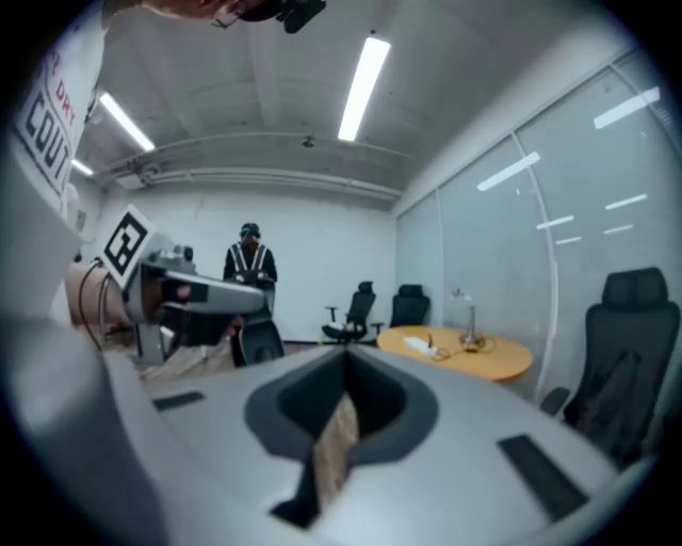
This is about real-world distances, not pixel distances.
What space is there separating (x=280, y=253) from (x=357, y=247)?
135.3cm

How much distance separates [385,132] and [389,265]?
7.709 feet

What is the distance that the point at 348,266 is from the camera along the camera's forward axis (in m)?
2.79

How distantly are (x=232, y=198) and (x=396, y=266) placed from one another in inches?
130.48

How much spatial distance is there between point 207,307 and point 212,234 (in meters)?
3.31

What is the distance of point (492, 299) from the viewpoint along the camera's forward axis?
1.03 m

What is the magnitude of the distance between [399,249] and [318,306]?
67.47 inches

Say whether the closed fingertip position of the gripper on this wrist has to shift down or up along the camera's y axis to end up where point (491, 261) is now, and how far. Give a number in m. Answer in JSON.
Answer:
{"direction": "up", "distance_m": 0.099}

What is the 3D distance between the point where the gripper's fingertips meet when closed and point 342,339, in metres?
2.08

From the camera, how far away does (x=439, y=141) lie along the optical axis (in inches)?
64.15

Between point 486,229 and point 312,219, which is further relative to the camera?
point 312,219

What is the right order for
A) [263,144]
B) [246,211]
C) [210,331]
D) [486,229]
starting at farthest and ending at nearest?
[246,211], [263,144], [486,229], [210,331]

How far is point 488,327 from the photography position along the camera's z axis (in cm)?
101.9

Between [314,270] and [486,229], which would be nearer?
[486,229]

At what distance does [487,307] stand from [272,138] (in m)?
3.67

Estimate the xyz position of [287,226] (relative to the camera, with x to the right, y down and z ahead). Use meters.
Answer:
(-1.031, -0.722, 2.696)

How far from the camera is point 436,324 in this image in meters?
1.67

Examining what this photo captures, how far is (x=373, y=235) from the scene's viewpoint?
9.636 feet

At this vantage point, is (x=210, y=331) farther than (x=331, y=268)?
No

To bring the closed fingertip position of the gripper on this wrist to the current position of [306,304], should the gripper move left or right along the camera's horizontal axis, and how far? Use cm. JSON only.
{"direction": "left", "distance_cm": 64.7}

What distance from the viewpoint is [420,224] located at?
213.8cm

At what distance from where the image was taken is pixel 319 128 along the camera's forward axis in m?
2.11

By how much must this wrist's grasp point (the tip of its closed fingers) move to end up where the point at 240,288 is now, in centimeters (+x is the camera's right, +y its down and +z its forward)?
(-10.1, -3.1, 3.9)

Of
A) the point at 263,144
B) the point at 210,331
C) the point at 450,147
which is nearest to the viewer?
the point at 210,331

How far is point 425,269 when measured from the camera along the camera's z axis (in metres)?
1.97

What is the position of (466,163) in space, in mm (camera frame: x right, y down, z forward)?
(1278, -1095, 1270)

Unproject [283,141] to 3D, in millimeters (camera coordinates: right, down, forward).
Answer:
(-1028, -2113, 2175)
